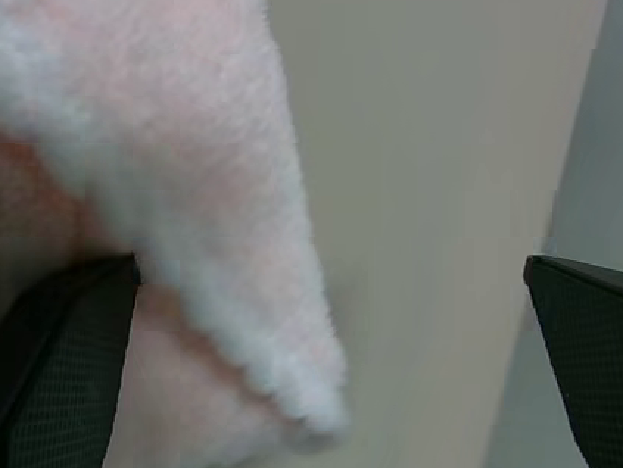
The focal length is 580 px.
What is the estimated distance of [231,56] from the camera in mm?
88

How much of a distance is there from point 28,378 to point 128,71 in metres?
0.041

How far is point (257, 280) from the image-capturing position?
0.342ft

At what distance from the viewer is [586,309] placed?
8.5 cm

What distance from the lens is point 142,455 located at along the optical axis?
0.102 m

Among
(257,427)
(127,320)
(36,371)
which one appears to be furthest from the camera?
(257,427)

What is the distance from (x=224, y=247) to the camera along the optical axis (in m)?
0.097

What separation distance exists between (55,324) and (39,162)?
0.023m

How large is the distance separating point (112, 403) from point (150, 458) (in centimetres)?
2.7

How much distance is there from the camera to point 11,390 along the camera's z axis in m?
0.058

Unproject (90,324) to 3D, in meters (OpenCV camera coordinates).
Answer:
(-0.028, 0.012, 0.072)

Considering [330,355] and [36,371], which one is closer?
[36,371]

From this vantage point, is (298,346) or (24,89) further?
(298,346)

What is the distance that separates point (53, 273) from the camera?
0.249 ft

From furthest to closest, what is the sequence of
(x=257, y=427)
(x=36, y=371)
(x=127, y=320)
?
(x=257, y=427)
(x=127, y=320)
(x=36, y=371)

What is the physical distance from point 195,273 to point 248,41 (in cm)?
3.8

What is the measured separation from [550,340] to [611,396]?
0.019 m

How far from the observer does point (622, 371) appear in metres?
0.078

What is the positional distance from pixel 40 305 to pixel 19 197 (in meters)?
0.016

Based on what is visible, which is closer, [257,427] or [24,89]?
[24,89]

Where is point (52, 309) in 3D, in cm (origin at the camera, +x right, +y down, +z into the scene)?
(-3.1, 0.9, 6.7)

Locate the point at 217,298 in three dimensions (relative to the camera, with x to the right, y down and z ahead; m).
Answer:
(-0.016, 0.011, 0.098)

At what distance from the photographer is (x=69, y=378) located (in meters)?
0.067
